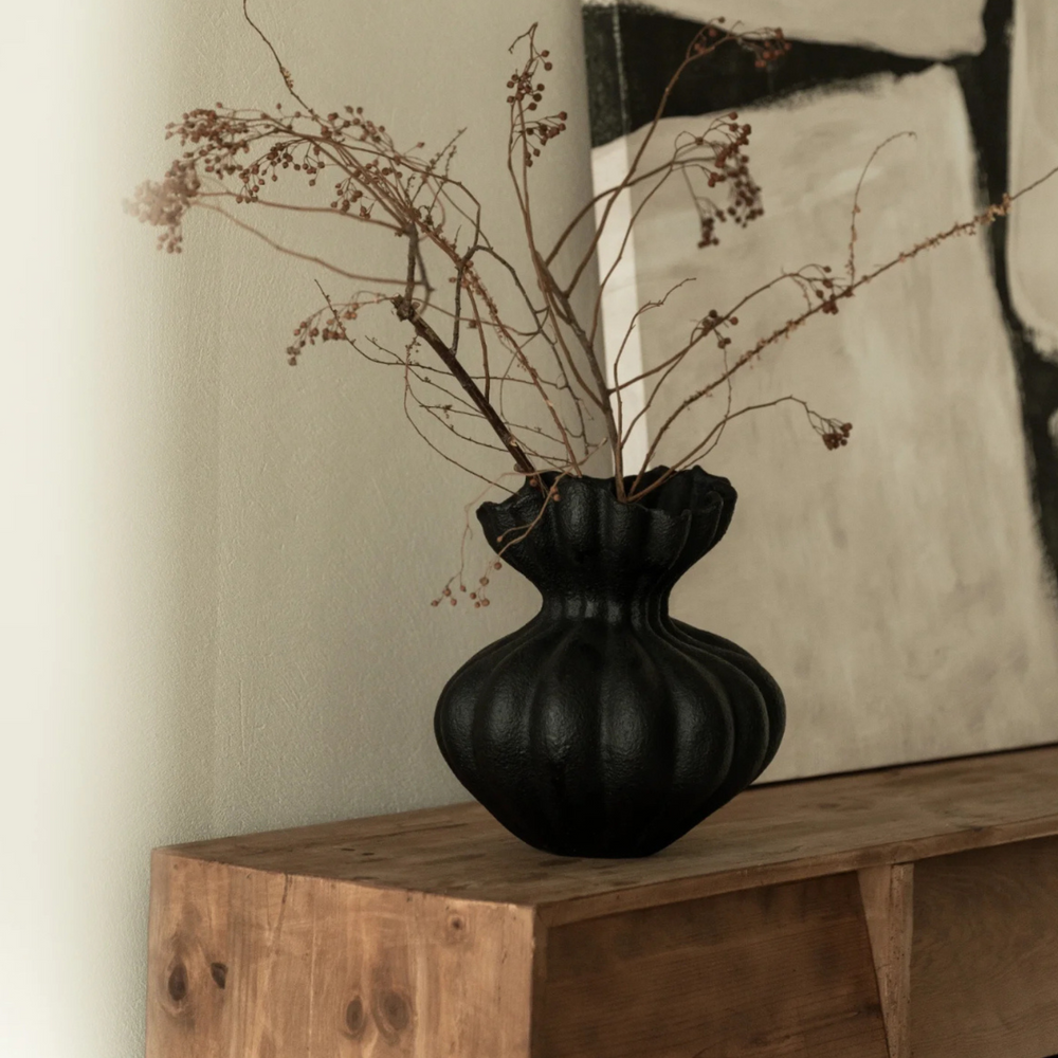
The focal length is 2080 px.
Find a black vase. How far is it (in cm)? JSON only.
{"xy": [608, 676], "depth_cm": 148.6}
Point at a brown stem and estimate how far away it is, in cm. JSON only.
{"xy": [467, 383], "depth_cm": 154.8}
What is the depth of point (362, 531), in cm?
178.1
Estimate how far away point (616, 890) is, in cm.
138.6
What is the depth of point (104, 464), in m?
1.642
